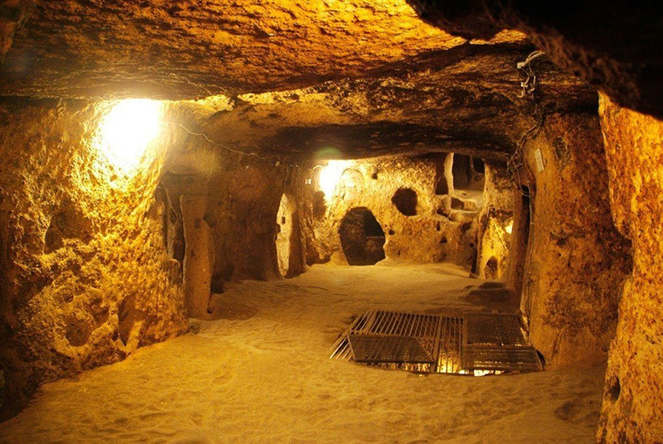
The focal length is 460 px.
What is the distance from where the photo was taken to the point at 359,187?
13234 millimetres

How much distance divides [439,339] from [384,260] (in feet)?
23.1

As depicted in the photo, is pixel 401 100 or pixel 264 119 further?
pixel 264 119

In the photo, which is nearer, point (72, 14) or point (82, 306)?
point (72, 14)

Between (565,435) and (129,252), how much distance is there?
13.1ft

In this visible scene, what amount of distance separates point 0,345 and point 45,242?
809 mm

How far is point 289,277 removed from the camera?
9883 millimetres

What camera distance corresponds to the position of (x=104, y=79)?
9.58 feet

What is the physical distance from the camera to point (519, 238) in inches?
292

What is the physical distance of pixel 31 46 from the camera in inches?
89.1

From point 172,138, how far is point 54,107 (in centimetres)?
167

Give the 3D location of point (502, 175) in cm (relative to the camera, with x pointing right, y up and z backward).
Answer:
(384, 105, -1041)

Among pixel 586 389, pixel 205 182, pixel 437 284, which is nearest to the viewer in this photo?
pixel 586 389

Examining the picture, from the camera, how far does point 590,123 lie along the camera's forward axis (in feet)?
14.9

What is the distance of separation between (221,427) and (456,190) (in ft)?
51.8

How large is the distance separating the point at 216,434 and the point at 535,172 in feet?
15.1

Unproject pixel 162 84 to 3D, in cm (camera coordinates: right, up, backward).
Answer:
(-112, 91, -310)

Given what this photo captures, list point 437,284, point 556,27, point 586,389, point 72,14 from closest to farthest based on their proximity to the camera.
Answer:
1. point 556,27
2. point 72,14
3. point 586,389
4. point 437,284

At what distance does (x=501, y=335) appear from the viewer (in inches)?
224

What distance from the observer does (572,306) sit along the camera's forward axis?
4609 mm

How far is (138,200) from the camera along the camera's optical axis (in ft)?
15.4

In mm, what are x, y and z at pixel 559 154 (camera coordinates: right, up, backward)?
(2320, 686, -4719)

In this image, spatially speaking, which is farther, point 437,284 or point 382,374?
point 437,284
